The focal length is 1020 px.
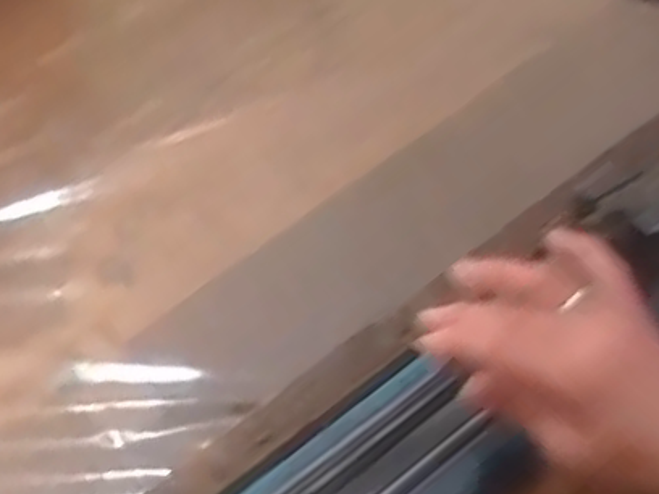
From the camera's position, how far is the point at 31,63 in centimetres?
91.1

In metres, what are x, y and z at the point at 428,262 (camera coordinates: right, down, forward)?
(0.085, 0.015, 0.900)

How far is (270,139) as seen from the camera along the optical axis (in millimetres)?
849

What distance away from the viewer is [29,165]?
2.730ft

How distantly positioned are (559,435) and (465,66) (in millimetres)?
591

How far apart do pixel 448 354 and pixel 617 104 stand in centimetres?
57.4

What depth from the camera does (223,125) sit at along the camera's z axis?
0.826m

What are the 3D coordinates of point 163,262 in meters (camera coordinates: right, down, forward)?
(-0.121, 0.011, 0.739)

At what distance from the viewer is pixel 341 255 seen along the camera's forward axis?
35.24 inches

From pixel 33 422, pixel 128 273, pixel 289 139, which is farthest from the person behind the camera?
pixel 289 139

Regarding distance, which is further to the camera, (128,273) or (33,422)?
(128,273)

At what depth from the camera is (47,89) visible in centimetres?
88.7

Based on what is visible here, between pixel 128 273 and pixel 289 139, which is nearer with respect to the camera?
pixel 128 273

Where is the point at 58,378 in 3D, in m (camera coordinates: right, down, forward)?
(-0.178, 0.086, 0.655)

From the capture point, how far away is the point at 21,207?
76.9 centimetres

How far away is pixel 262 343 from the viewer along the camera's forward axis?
0.871 metres

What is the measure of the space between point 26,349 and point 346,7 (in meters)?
0.472

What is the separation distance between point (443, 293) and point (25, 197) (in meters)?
0.408

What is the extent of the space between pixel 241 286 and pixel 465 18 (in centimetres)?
32.9

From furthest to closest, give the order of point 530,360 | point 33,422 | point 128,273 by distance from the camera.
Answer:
point 128,273 > point 33,422 > point 530,360

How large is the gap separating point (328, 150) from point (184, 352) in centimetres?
20.9

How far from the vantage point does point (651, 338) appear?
0.461 metres
